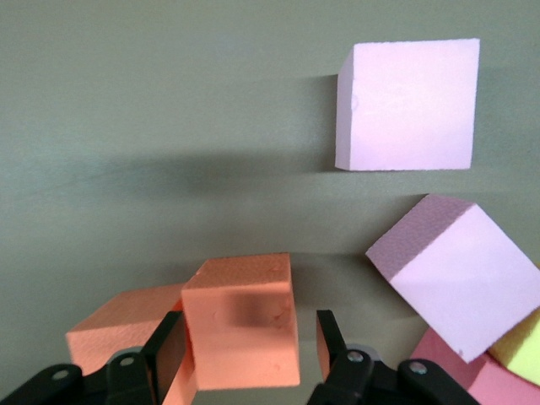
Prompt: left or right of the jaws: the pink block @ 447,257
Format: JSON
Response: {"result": "right"}

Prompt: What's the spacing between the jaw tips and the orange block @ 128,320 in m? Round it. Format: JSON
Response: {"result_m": 0.08}

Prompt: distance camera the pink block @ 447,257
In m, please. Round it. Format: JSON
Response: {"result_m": 0.17}

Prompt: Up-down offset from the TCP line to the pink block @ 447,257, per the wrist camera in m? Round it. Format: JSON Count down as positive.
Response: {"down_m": -0.03}

